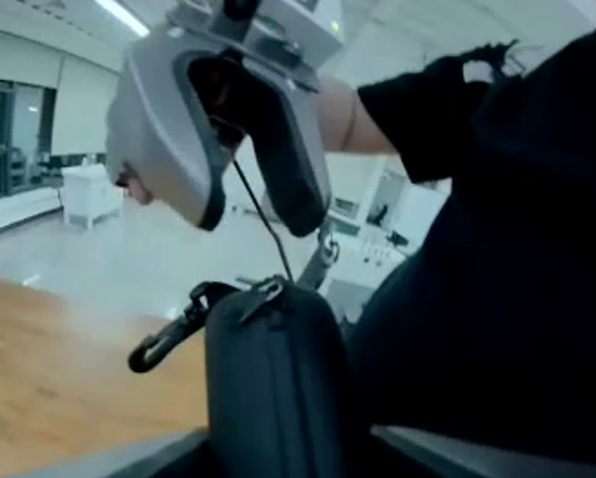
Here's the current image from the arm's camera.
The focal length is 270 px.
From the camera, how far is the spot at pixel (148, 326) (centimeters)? The depth is 49.6 cm.
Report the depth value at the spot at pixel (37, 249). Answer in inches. Depth: 90.0 in.
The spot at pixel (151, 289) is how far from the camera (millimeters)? Looks like 2246 mm.
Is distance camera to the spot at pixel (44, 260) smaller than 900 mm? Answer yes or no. No.
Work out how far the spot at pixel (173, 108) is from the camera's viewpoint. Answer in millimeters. I'd say 93 mm.
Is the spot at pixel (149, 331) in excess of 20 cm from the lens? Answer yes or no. Yes.
